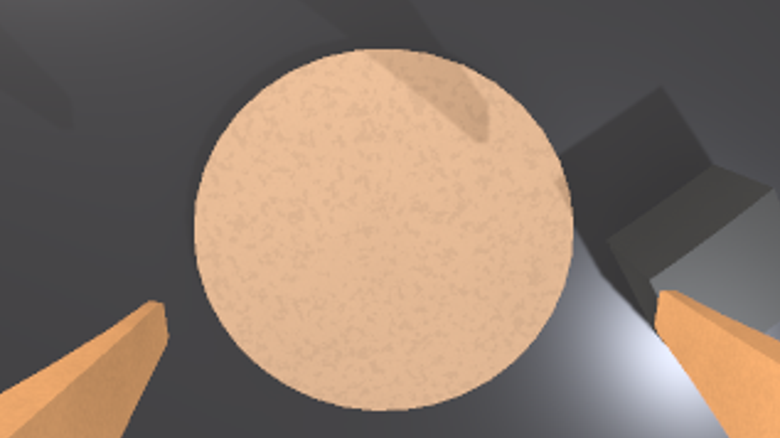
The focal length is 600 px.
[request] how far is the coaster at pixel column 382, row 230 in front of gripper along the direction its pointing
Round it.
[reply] approx. 0.04 metres
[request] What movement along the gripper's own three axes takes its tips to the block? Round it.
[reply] 0.07 metres to the right, 0.01 metres up, 0.02 metres forward
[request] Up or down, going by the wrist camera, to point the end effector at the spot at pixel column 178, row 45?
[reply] up
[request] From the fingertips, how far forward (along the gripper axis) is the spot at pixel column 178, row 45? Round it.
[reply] approx. 0.05 metres
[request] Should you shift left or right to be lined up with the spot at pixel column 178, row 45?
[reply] left
